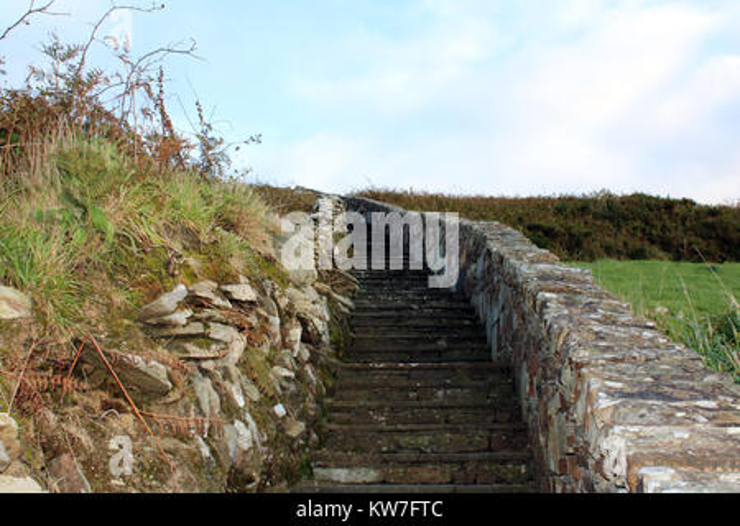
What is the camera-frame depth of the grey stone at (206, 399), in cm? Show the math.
Edges: (199, 375), (214, 416)
Physical span across the line of sight ≈ 24.2 cm
Apparent span = sqrt((214 - 199)^2 + (416 - 375)^2) = 44 px
Focal length ≈ 590 px
Depth = focal length * physical span / apparent span = 590 * 24.2 / 44 = 324.5 cm
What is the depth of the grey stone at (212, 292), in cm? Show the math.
Edges: (188, 287), (232, 307)
Physical span across the line of sight ≈ 31.4 cm
Apparent span = sqrt((232 - 188)^2 + (307 - 287)^2) = 48 px
Depth = focal length * physical span / apparent span = 590 * 31.4 / 48 = 386.0 cm
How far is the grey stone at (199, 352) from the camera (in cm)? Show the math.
Edges: (168, 349), (224, 353)
Physical span across the line of sight ≈ 32.4 cm
Apparent span = sqrt((224 - 168)^2 + (353 - 349)^2) = 56 px
Depth = focal length * physical span / apparent span = 590 * 32.4 / 56 = 341.4 cm
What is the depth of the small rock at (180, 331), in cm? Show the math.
Edges: (149, 334), (206, 328)
Physical span across the line of sight ≈ 32.9 cm
Apparent span = sqrt((206 - 149)^2 + (334 - 328)^2) = 57 px
Depth = focal length * physical span / apparent span = 590 * 32.9 / 57 = 340.5 cm
